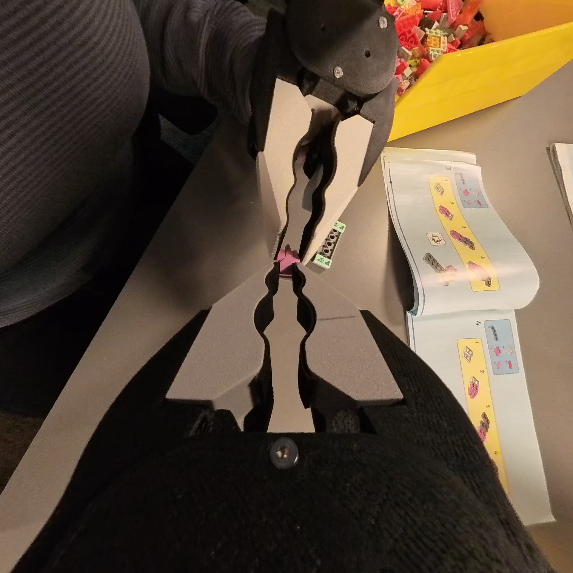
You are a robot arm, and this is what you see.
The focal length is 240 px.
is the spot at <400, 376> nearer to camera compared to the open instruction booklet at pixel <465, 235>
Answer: Yes.
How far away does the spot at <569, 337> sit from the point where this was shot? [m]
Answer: 0.266 m.
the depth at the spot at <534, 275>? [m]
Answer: 0.234 m.
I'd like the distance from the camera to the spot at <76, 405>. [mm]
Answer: 180 mm.
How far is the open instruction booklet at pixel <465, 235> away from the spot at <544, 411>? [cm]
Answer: 19.6 cm.
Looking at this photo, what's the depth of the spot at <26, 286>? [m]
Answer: 0.223 m.
